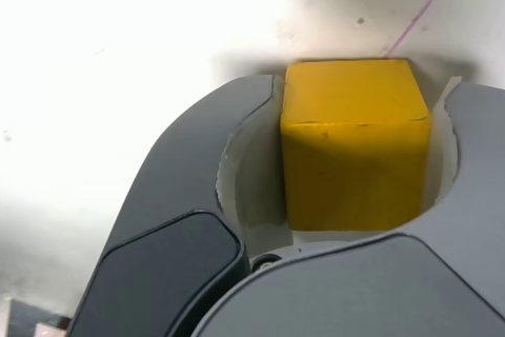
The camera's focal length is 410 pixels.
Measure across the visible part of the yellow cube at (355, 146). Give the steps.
Actual span ≈ 5.6 cm
Edges: (355, 59), (355, 230)
Span in pixels = 230 - 59 = 171 px
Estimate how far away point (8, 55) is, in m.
0.16
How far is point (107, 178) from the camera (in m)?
0.19
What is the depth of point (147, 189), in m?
0.08
